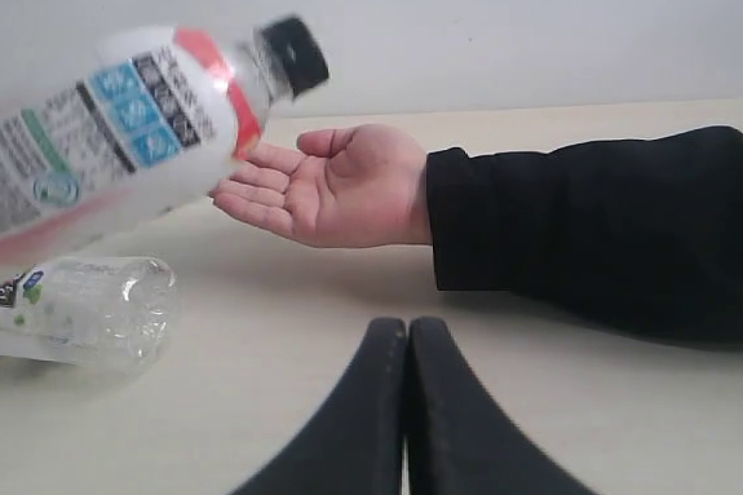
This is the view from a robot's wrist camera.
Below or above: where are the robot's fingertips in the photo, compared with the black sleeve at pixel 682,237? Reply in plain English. The robot's fingertips appear below the black sleeve at pixel 682,237 in the photo.
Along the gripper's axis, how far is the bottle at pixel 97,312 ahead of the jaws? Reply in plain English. The bottle at pixel 97,312 lies ahead of the gripper tips, along the gripper axis, by 19.9 cm.
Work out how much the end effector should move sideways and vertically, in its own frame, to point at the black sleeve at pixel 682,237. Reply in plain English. The alignment correction needed for the black sleeve at pixel 682,237 in the gripper's frame is 14.7 cm to the right and 6.9 cm down.
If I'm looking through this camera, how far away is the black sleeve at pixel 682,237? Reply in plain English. The camera sees the black sleeve at a depth of 33.6 cm.
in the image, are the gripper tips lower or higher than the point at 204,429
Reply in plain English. In the image, the gripper tips appear higher than the point at 204,429.
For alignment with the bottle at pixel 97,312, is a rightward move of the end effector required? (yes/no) No.
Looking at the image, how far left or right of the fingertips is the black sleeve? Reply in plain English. The off-center distance of the black sleeve from the gripper centerline is 14.7 cm to the right.
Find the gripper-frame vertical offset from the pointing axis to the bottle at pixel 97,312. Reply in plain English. The up/down offset of the bottle at pixel 97,312 from the tool axis, in the gripper frame, is 10.9 cm down.
